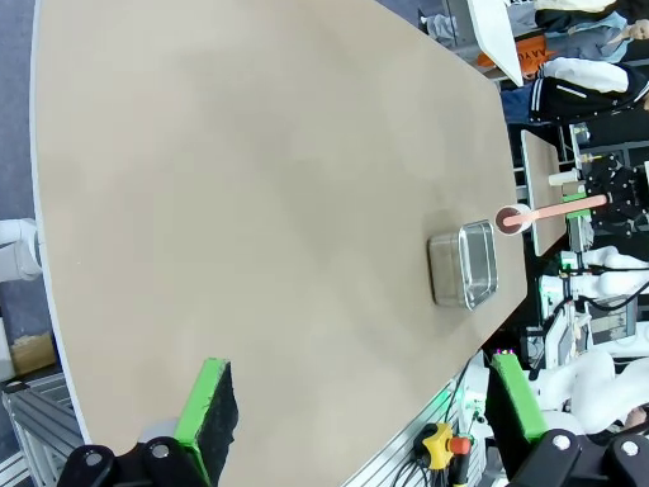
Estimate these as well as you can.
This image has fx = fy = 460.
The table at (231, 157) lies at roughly 373 millimetres from the camera.
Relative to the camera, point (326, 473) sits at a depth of 428 millimetres.
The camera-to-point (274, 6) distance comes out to 429 millimetres.
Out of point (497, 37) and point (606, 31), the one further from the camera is point (606, 31).
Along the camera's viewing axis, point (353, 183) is 518 millimetres out.
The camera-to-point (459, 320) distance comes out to 747 millimetres.
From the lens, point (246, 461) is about 350 millimetres away.
